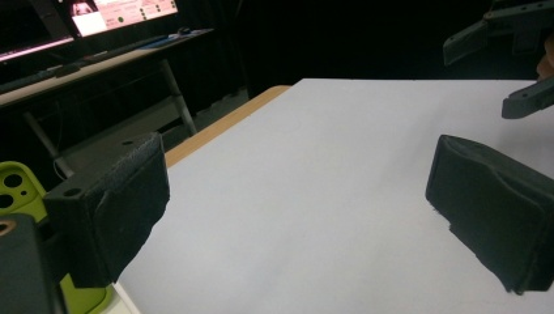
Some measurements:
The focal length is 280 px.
what is distance between the surface at (113, 136) and the surface at (472, 41)
In cm, please. Format: JSON
Answer: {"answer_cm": 179}
how far away is the surface at (99, 111) from the camera in this shot
In cm, please. Format: JSON
Answer: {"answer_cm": 173}
Does the surface at (132, 88) or the surface at (454, 174) sit farther from the camera? Format: JSON
Answer: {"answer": "surface at (132, 88)"}
The surface at (173, 114) is how far from the surface at (90, 121)? In cm, please. Format: JSON
Answer: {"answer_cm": 48}
the camera and the surface at (90, 121) less than 100 centimeters apart? Format: JSON
Answer: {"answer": false}
How far is the surface at (132, 88) from the surface at (99, 111)? In cm, please. Format: JSON
Answer: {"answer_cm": 26}
Say the depth of the surface at (472, 41). In cm, please. Format: JSON
Answer: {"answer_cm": 27}
If I'm looking through this camera, how far away is the surface at (113, 136)? In cm, please. Format: JSON
Answer: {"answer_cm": 165}
